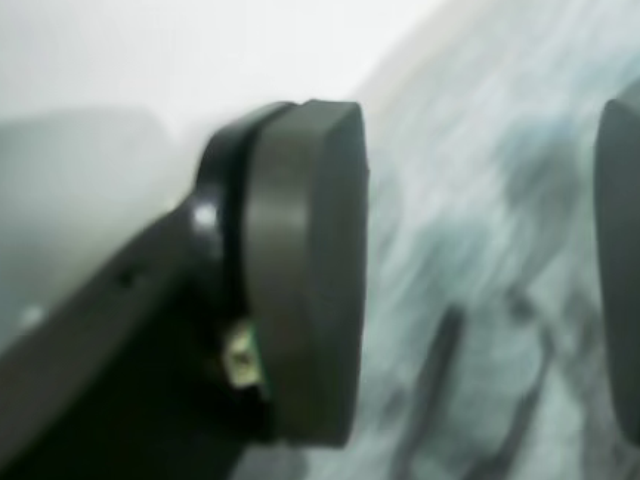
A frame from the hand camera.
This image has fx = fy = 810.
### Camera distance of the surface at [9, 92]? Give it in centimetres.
The depth is 16.6 centimetres.

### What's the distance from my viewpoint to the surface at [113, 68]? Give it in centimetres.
Estimated at 16.6 centimetres.

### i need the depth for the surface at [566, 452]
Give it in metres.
About 0.194 metres.

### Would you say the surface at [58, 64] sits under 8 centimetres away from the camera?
No.

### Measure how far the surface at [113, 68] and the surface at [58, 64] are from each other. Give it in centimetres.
About 0.9 centimetres, straight-line.

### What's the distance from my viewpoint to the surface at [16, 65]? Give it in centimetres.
Estimated at 16.5 centimetres.

